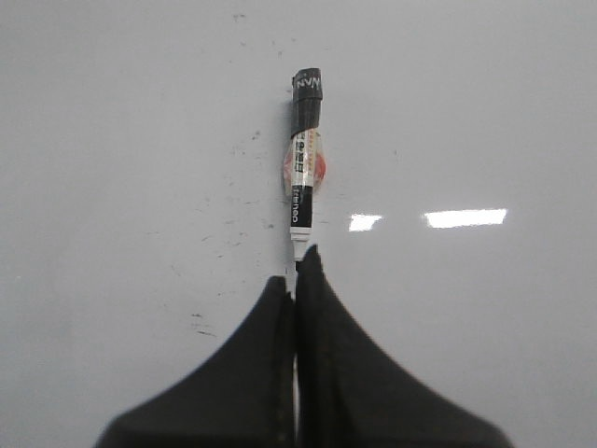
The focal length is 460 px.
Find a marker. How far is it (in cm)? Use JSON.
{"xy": [305, 163], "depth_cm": 30.8}
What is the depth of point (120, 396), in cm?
32.5
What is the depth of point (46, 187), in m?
0.344
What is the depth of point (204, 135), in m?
0.342
